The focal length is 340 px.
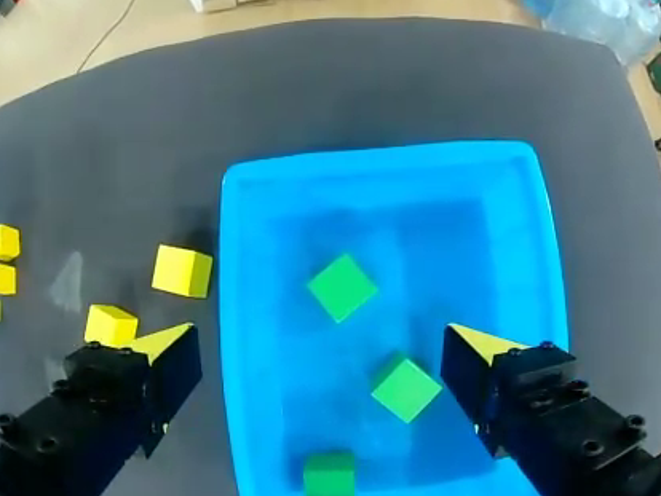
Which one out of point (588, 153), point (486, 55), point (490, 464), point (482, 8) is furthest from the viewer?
point (482, 8)

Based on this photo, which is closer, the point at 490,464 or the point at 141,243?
the point at 490,464

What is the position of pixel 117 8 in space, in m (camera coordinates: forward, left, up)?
(1.285, 1.257, 1.339)

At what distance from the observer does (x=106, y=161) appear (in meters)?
0.26

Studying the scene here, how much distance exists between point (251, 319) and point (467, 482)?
0.19 m

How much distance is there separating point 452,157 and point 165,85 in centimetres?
27.3

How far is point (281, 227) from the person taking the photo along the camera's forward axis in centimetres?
22.6

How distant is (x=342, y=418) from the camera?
0.21m

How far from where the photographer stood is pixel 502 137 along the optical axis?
0.749 ft

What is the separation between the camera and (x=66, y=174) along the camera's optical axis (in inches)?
10.57

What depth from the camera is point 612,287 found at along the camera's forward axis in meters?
0.20

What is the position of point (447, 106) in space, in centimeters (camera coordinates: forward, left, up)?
(23.7, -9.3, 11.0)

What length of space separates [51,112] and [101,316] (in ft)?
0.97

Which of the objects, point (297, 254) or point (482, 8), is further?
point (482, 8)

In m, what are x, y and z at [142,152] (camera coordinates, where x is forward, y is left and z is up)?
(0.259, 0.168, 0.081)

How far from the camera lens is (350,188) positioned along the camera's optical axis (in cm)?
18.6

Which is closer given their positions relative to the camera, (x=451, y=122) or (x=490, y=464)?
(x=490, y=464)

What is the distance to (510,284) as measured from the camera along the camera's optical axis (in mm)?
187

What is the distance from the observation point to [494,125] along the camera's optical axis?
231 mm

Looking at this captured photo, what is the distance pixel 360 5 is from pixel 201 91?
47.09 inches

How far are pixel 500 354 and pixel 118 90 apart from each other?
1.274 feet

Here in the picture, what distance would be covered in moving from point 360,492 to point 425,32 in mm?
380

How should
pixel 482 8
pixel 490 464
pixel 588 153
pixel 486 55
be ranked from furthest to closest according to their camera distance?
pixel 482 8 → pixel 486 55 → pixel 588 153 → pixel 490 464
